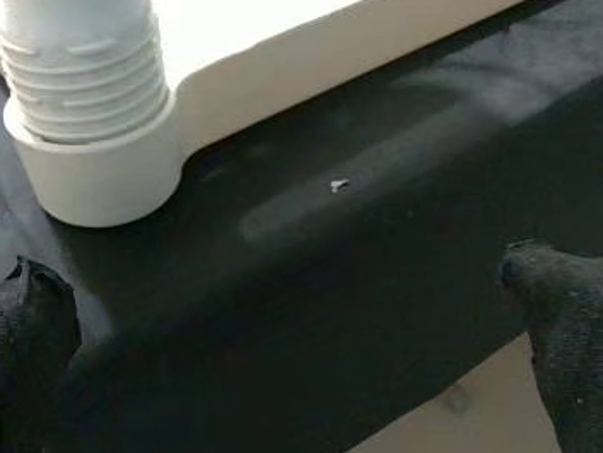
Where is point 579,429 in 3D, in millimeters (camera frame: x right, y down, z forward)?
(34, 25, 88)

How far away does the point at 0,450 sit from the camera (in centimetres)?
7.2

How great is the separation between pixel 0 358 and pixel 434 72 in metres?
0.218

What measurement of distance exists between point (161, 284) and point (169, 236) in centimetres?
1.8

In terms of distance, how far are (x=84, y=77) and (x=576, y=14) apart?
217 millimetres

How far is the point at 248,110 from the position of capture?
0.757 ft

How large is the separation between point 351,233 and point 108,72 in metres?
0.087

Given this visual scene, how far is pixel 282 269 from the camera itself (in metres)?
0.202

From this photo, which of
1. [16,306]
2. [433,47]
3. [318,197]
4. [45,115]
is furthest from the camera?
[433,47]

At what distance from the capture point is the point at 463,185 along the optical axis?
0.236 meters

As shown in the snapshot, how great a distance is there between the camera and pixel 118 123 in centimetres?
18.0

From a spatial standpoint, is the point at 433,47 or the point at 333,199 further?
the point at 433,47

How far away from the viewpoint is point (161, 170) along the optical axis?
0.199 metres

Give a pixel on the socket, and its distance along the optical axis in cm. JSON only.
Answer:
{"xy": [93, 135], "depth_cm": 17.9}

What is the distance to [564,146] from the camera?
0.264 m

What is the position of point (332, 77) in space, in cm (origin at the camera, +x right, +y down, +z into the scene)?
(1.0, -5.3, 24.9)

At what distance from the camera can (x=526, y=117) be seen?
9.80 inches

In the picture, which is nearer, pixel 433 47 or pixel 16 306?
pixel 16 306
